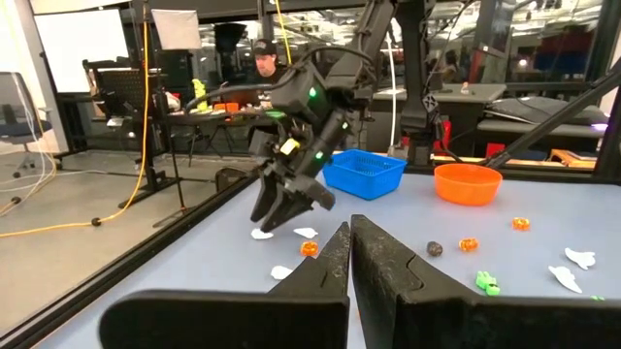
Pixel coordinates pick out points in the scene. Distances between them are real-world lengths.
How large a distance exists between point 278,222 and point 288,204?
0.099 feet

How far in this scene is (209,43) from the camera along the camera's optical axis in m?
3.17

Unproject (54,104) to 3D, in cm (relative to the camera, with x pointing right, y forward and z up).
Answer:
(-289.5, 347.9, 82.6)

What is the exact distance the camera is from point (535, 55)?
313.7 centimetres

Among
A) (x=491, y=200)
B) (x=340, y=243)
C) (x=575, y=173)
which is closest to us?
(x=340, y=243)

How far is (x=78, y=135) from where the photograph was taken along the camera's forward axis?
3729mm

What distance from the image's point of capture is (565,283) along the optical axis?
34.9 cm

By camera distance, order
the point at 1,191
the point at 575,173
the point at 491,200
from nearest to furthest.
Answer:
the point at 491,200 → the point at 575,173 → the point at 1,191

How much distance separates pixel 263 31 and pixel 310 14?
1.737 feet

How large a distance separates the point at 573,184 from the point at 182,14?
2.92 meters

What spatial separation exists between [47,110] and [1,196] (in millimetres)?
1073

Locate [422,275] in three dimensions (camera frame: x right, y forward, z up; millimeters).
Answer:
(22, 64, -20)

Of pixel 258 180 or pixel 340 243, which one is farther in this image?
pixel 258 180

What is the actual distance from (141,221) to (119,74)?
1032 millimetres

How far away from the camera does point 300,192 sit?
415 millimetres

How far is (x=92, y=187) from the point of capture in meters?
2.96

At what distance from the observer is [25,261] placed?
1.81 m

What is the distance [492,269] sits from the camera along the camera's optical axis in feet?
1.25

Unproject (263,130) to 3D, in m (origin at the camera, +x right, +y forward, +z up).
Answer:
(-0.072, 0.454, 0.069)

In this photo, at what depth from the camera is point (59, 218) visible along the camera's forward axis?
2354mm

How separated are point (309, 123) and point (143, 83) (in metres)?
2.06

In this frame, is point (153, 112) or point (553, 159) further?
point (153, 112)

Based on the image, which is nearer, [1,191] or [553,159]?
[553,159]
